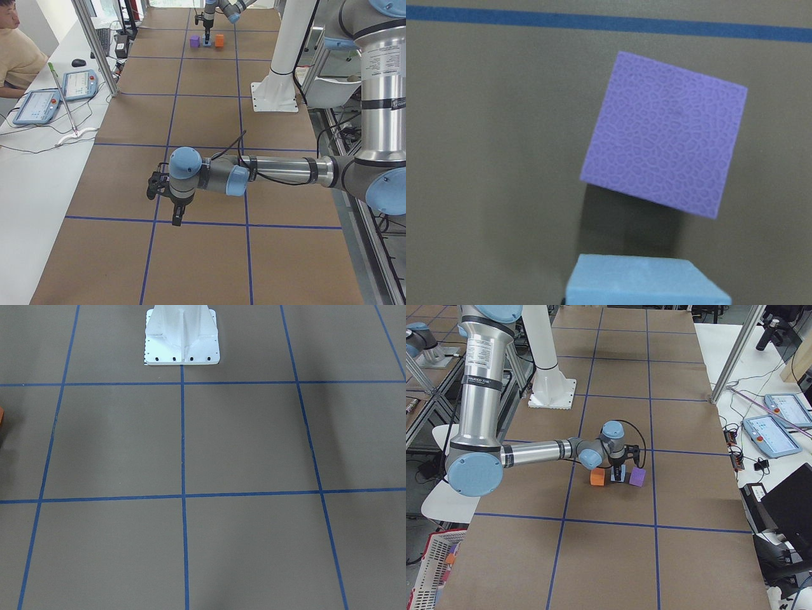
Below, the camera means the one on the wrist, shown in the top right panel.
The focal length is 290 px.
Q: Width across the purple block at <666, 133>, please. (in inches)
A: 2.4 inches
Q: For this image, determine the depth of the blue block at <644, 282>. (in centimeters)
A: 11.4 centimeters
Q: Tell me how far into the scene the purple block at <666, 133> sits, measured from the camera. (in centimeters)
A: 12.7 centimeters
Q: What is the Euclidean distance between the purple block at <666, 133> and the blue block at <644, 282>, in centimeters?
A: 6.1 centimeters
